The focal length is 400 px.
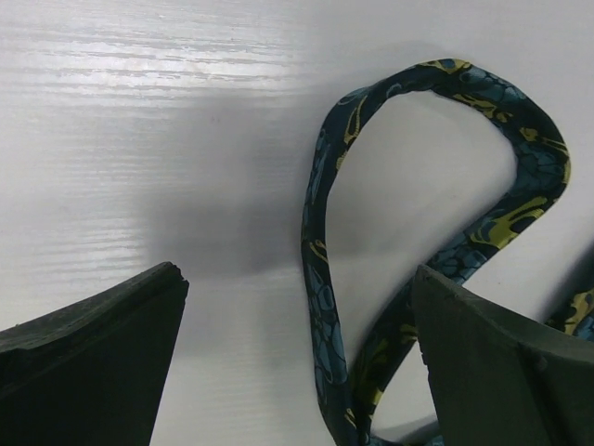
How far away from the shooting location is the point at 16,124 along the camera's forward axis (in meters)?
0.16

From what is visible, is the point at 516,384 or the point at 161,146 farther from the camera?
the point at 161,146

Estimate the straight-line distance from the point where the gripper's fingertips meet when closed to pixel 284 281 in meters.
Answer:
0.05

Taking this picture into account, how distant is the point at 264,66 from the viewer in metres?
0.17

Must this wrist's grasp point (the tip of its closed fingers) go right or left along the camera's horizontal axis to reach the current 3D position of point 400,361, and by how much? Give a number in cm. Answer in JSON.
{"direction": "right", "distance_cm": 5.1}

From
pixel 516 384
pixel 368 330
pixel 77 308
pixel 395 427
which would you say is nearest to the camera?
pixel 516 384

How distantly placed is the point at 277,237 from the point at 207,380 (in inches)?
3.27

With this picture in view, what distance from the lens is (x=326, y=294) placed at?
17.6 centimetres

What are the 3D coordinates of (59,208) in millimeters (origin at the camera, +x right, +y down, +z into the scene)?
(-99, -6, 171)

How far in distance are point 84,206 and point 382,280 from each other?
0.472 feet

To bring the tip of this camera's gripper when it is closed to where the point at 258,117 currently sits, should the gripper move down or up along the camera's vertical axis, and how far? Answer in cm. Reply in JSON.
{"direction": "up", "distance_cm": 6.4}

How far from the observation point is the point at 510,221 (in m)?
0.18

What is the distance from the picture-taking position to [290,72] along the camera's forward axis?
0.17 meters

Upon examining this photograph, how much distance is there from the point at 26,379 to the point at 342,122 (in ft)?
0.42

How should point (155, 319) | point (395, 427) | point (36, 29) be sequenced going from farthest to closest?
1. point (395, 427)
2. point (36, 29)
3. point (155, 319)

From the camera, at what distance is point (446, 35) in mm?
181

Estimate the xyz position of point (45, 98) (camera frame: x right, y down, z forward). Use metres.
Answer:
(-0.098, -0.048, 0.160)

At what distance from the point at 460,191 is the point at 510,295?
7.3 cm

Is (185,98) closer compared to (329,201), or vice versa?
(185,98)

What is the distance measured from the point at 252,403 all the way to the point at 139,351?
120 millimetres

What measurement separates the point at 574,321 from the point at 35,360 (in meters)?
0.25

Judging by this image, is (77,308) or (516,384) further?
(77,308)

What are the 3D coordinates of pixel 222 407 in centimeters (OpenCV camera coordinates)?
(-3.9, 9.7, 21.1)

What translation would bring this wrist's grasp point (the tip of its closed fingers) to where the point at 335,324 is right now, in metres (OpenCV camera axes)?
(0.018, 0.027, 0.031)

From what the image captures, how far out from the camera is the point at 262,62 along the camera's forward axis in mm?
170

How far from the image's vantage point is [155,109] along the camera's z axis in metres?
0.17

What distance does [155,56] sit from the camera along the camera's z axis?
16.2cm
